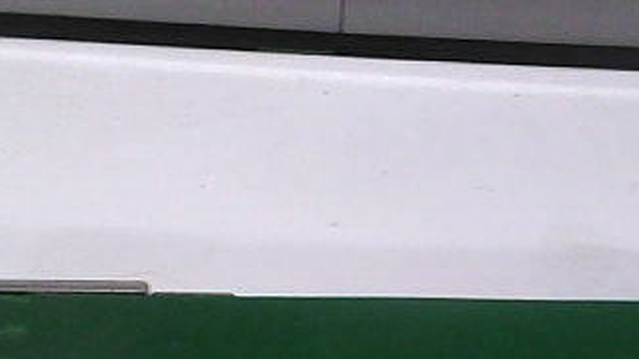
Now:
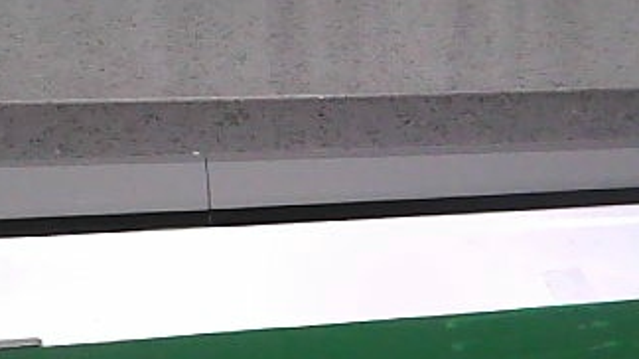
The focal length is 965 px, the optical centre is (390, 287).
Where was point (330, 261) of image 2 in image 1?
[479, 128]
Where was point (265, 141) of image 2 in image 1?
out of view
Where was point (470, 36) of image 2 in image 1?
out of view
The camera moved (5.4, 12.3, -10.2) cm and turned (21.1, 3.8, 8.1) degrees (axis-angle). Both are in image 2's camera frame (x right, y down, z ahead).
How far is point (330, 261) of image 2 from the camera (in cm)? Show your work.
Match in image 1: (479, 128)
Lens distortion: small
Corrected for the turn = (479, 128) rotated by (-21.1, -3.8, -8.1) degrees = (417, 480)
Parallax in y = 480 - 261 = 219 px
Pixels from centre = 480 - 287 = 193 px
Depth = (focal length * move down - pixels from centre * move ahead) / parallax = (965 * 12.3 - 193 * (-10.2)) / 219 = (11869.5 - (-1968.6)) / 219 = 13838.1 / 219 = 63.2 cm
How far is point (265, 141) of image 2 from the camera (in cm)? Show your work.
Match in image 1: out of view, so can't triangulate
Estimated depth: about 62.2 cm
